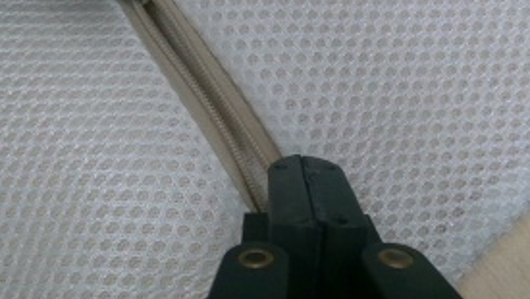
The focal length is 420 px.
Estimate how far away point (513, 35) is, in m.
0.13
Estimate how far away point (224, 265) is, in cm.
6.8
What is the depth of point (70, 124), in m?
0.12
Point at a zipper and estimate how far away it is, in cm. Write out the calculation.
Location: (239, 137)
Edge pixels: (180, 93), (221, 67)
Apparent span = √((221 − 180)² + (93 − 67)²) = 49 px
Real span ≈ 1.5 cm
Distance = focal length × real span ÷ apparent span = 420 × 1.5 ÷ 49 = 12.9 cm
